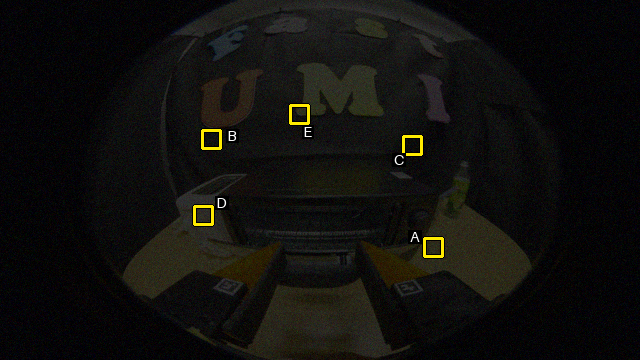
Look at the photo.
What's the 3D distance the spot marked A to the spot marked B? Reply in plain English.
The estimated distance from the spot marked B to the spot marked A is 82.2 cm.
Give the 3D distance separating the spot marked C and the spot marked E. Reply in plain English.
The spot marked C and the spot marked E sit about 46.0 cm from each other.
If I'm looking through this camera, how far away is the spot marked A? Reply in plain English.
Looking through the camera, the spot marked A is about 26.8 cm away.
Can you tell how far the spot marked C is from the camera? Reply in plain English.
Relative to the camera, the spot marked C sits at a depth of 57.4 cm.
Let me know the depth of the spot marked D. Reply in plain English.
The spot marked D sits 22.7 cm from the camera.
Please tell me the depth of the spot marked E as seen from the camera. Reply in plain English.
The spot marked E has a depth from the camera of 52.8 cm.
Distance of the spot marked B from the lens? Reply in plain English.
From where the picture was taken, the spot marked B is about 52.6 cm away.
